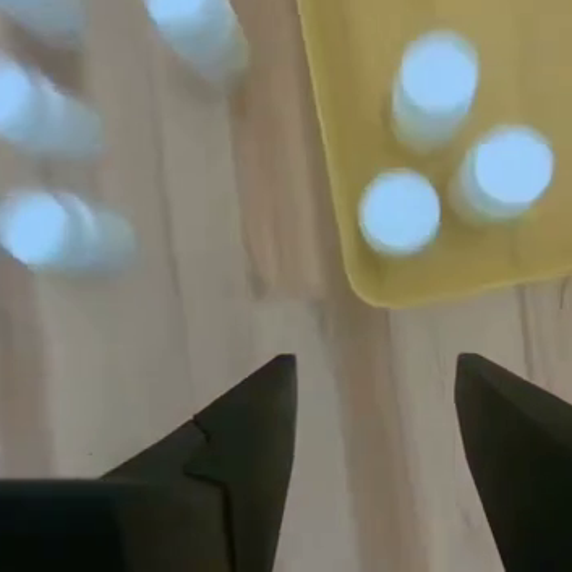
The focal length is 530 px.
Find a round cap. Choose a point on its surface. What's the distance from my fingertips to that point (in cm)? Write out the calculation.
Where the fingertips would meet: at (377, 372), depth ≈ 10.9 cm
Round cap: at (399, 209), depth ≈ 24.2 cm
Forward = object depth - fingertip depth = 24.2 - 10.9 = 13.3 cm
Right of the fingertips ≈ 2.3 cm
Down from the fingertips ≈ -5.2 cm
Total distance = √(forward² + right² + down²) = √(13.3² + 2.3² + (-5.2)²) = 14.5 cm
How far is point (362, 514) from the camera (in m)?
0.313
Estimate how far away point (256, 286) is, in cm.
32.0
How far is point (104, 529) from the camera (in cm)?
3.5
